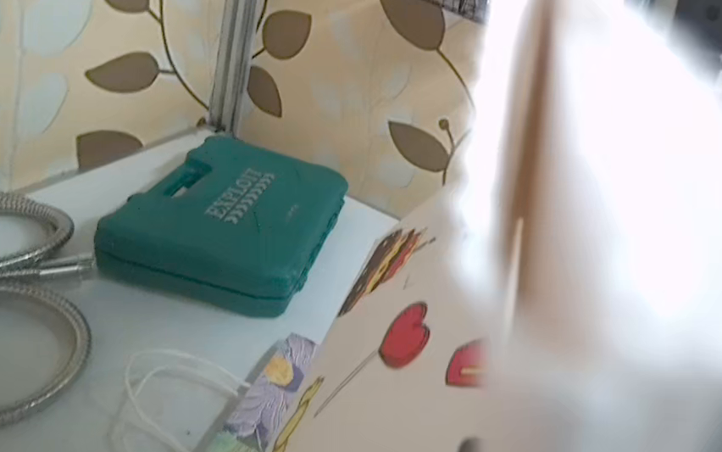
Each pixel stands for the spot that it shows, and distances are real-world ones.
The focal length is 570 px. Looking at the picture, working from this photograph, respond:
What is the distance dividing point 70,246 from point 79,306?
8.6cm

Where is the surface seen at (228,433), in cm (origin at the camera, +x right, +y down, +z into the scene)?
(-9.6, 15.1, 51.7)

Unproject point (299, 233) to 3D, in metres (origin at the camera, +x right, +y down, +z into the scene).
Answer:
(-0.060, 0.004, 0.670)

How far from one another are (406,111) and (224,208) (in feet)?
1.041

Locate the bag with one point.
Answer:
(394, 432)

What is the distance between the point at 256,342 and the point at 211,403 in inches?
3.00

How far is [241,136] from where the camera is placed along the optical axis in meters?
1.023

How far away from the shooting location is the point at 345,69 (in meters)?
0.891

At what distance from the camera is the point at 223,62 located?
3.101 ft

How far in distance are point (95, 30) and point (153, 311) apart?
338 mm

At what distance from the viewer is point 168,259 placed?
0.620 meters

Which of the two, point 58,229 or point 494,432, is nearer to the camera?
point 494,432

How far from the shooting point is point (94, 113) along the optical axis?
799mm

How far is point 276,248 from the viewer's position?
2.096 feet

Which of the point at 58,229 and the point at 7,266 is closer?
the point at 7,266

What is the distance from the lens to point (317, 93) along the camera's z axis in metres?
0.929

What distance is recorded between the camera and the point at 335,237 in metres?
0.771

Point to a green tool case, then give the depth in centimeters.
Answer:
(226, 230), 64.7 centimeters

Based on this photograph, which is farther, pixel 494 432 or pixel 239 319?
pixel 239 319
